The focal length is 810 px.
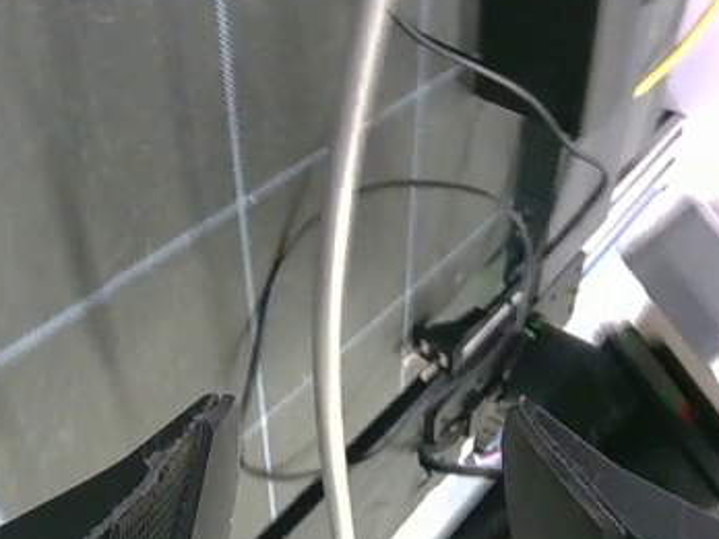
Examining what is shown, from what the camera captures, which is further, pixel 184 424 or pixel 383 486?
pixel 383 486

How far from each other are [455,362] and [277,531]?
0.132 meters

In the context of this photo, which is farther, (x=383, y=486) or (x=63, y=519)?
(x=383, y=486)

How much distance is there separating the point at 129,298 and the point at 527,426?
0.513 feet

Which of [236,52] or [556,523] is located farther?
[236,52]

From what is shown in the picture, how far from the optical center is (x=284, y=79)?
263 mm

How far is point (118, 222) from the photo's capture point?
0.230 metres

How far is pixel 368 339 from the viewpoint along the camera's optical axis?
389 mm

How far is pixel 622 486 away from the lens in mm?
95

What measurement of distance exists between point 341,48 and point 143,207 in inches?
3.62

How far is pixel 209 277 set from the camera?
0.895 ft

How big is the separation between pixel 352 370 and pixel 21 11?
9.50 inches

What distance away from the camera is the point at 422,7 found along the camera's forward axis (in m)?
0.310

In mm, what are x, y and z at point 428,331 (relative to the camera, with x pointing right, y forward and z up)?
(37, 433, -33)

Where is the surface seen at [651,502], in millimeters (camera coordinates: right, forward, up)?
(33, 89, -26)

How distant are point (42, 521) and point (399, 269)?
0.303 m

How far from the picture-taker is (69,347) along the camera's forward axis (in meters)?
0.234

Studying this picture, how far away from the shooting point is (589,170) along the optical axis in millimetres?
492

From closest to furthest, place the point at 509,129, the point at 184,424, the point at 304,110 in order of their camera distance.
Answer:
the point at 184,424 < the point at 304,110 < the point at 509,129

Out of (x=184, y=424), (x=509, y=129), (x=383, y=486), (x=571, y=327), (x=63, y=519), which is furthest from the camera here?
(x=571, y=327)

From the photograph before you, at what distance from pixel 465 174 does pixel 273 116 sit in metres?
0.160

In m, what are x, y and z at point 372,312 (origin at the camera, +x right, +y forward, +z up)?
(0.007, 0.381, -0.021)

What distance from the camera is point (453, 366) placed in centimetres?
44.9
